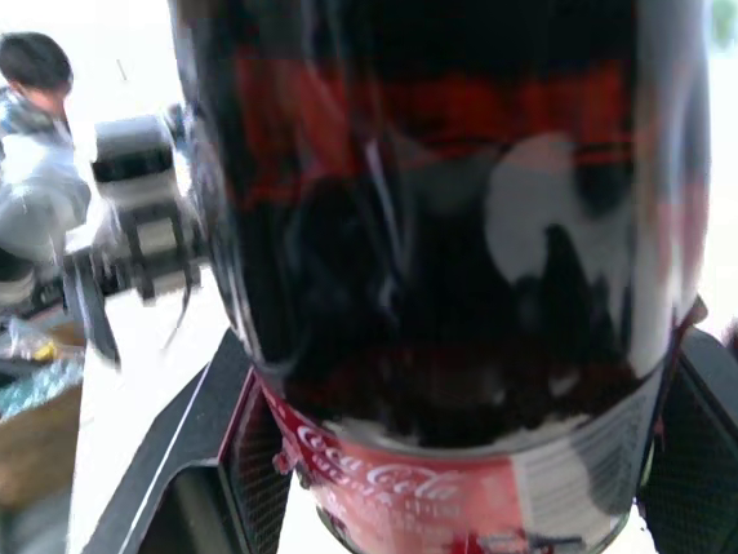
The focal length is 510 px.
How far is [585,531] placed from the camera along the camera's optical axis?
64 millimetres

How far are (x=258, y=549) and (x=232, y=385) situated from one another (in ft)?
0.072

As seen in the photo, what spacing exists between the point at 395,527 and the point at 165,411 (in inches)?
1.24

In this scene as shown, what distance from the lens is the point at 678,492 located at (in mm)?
64

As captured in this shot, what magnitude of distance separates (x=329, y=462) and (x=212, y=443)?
0.046 feet

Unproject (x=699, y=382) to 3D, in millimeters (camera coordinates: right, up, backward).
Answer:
(42, -13, -63)

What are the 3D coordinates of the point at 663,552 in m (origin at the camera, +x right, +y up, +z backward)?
(0.041, -0.038, -0.068)

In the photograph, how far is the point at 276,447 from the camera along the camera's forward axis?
0.226 ft

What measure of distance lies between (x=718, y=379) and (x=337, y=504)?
2.01 inches

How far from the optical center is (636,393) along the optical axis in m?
0.059

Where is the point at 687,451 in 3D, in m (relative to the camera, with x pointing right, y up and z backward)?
(0.040, -0.022, -0.063)

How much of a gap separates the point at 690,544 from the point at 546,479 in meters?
0.024

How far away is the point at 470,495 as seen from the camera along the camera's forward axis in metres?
0.056

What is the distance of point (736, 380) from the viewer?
0.063 meters

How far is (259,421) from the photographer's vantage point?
6.5cm

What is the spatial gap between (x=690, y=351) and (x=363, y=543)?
0.050m

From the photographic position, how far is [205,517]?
2.32 inches

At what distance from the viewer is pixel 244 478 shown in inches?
2.42
